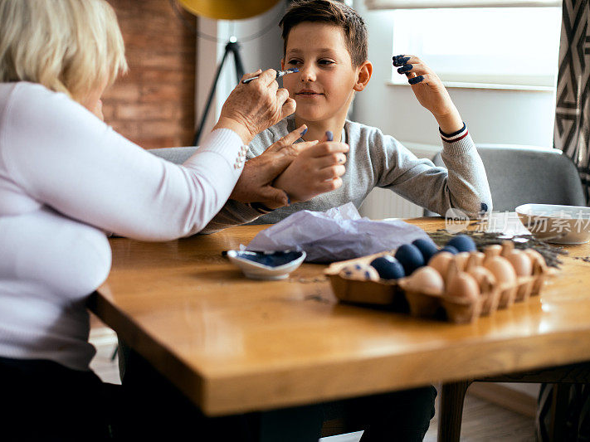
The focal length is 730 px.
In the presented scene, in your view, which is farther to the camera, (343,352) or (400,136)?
(400,136)

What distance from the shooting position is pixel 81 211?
96 centimetres

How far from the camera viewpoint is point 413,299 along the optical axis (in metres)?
0.88

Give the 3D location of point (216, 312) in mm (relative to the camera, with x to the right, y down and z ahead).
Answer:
(-97, 113, 900)

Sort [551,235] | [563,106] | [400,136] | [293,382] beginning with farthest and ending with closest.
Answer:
[400,136] > [563,106] > [551,235] > [293,382]

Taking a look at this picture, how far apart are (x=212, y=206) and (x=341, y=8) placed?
0.95 metres

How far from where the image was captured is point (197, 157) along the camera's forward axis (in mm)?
1127

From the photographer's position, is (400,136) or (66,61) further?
(400,136)

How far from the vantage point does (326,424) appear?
1.28 meters

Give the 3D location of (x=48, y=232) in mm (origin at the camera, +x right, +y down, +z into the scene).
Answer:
(-325, 15, 961)

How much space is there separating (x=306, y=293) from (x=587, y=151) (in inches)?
60.4

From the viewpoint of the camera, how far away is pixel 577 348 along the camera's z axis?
875 mm

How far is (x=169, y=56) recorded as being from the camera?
3730mm

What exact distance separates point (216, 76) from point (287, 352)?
2579 millimetres

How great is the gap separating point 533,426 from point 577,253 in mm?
1359

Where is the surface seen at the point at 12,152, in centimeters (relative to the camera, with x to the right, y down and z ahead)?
(-36, -9, 92)

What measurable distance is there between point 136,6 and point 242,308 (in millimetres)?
2943

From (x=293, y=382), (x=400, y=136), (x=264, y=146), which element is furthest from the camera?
(x=400, y=136)

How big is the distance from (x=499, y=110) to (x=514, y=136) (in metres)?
0.12

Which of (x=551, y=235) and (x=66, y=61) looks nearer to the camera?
(x=66, y=61)

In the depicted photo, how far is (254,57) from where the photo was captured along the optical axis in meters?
3.65

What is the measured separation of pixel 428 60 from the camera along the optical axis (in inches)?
121

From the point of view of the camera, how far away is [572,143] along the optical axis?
224 cm
